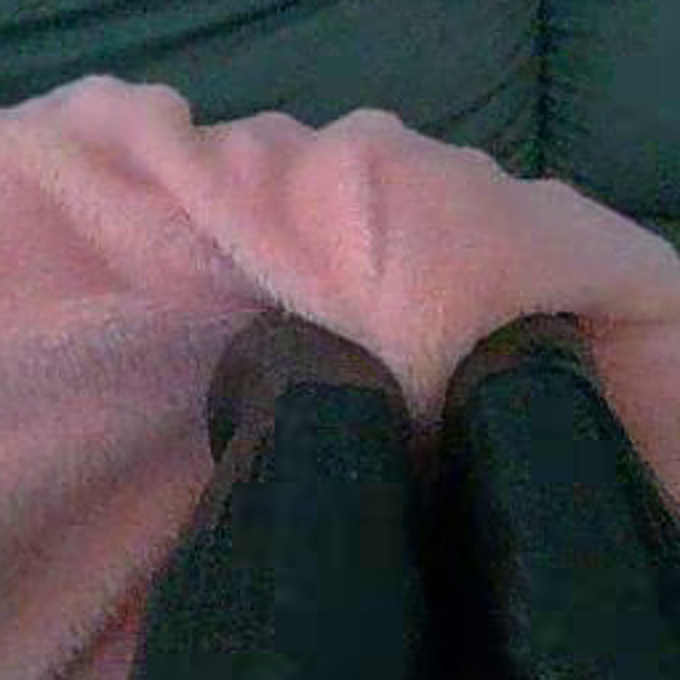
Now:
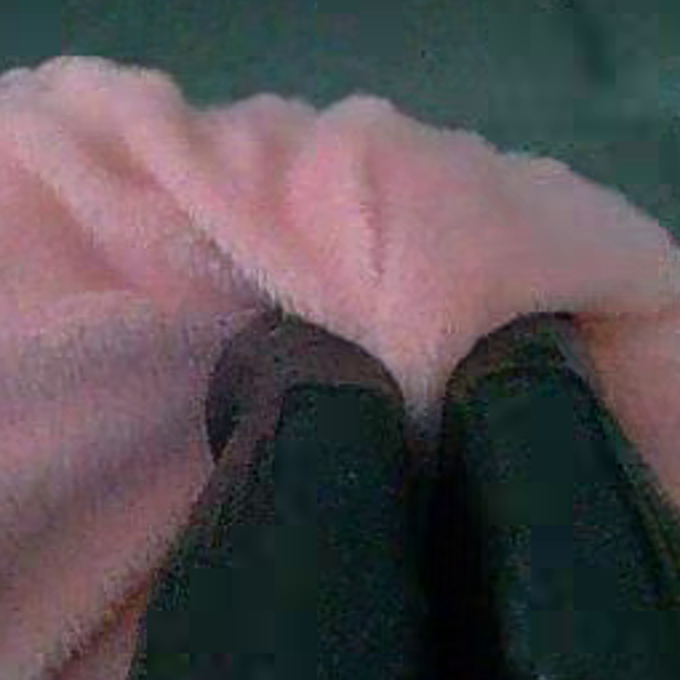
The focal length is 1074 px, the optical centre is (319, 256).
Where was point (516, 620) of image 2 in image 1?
on the gripper
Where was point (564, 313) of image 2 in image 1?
on the gripper
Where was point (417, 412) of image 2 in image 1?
moved
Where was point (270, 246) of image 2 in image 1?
moved
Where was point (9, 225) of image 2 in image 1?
moved
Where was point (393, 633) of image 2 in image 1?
on the gripper
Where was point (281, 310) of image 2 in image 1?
moved
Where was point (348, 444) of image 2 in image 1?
on the gripper
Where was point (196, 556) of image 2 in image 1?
on the gripper
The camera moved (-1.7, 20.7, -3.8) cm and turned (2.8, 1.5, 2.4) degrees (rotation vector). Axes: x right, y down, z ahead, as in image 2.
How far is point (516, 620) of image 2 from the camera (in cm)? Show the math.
In image 1: it moves with the camera, so can't triangulate
Depth: about 6.1 cm
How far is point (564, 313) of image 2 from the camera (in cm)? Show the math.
In image 1: it moves with the camera, so can't triangulate
Depth: about 9.7 cm
